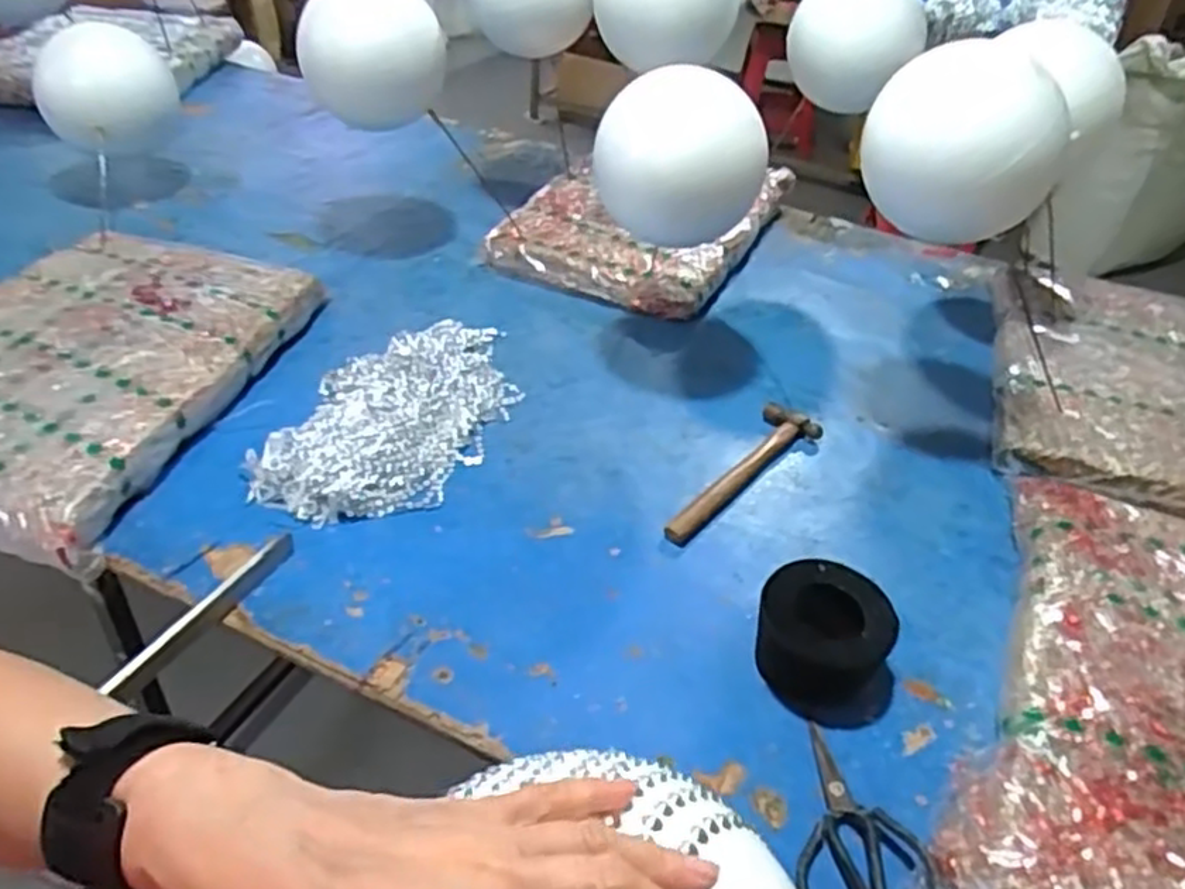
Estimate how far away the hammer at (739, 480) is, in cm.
98.5
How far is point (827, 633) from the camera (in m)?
0.729
